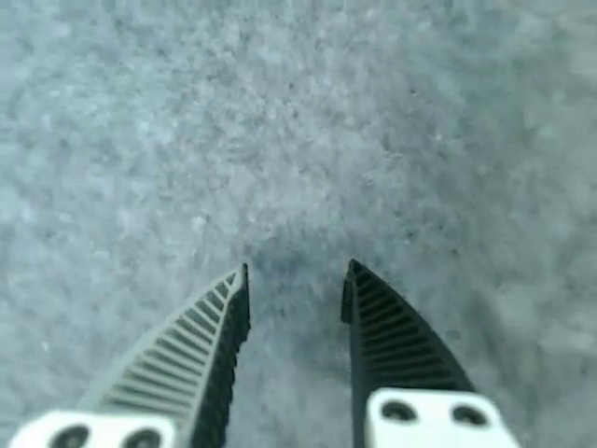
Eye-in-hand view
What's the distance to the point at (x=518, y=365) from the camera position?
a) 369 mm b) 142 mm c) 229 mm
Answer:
b
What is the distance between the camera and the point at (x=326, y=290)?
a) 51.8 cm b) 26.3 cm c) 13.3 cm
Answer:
c
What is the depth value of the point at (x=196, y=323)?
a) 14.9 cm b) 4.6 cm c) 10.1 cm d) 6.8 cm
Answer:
c
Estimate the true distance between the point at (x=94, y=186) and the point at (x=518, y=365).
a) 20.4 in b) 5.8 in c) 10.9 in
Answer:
b
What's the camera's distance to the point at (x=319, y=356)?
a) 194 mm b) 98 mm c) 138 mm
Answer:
c
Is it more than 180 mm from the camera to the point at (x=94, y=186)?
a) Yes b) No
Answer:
b
